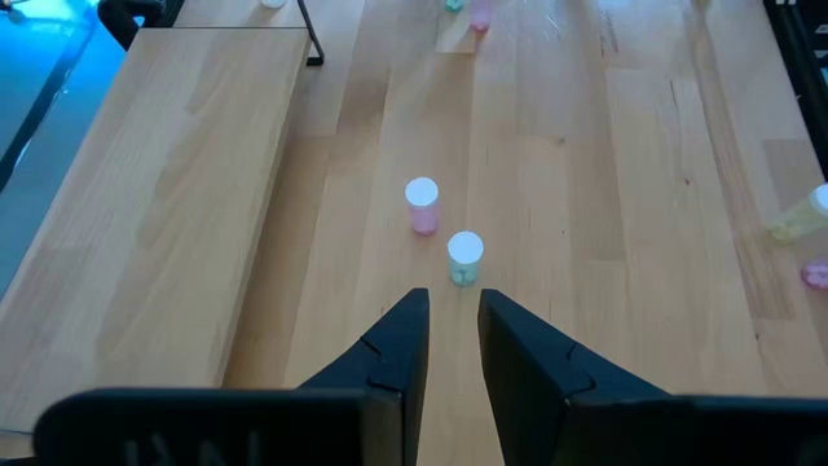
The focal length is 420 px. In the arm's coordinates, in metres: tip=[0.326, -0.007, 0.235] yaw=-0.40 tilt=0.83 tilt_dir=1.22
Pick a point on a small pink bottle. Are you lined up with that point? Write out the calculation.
Small pink bottle: at (421, 188)
Spot straight below the gripper: (448, 406)
Gap right in the picture ≈ -0.017 m
Gap up in the picture ≈ 0.157 m
Picture right, in the arm's axes = (cos(yaw), sin(yaw)) = (cos(-0.40), sin(-0.40)) = (0.921, -0.389)
Picture up, in the arm's axes = (-sin(yaw), cos(yaw)) = (0.389, 0.921)
Move = gap right * picture right + gap up * picture up = -0.017 * (0.921, -0.389) + 0.157 * (0.389, 0.921) = (0.045, 0.151) m
Goal = tip + move = (0.326, -0.007) + (0.045, 0.151) = (0.371, 0.144) m
Length of the move = sqrt(0.045^2 + 0.151^2) = 0.158 m
Lined up (within 0.02 m)? 0.158 >= 0.02, so no
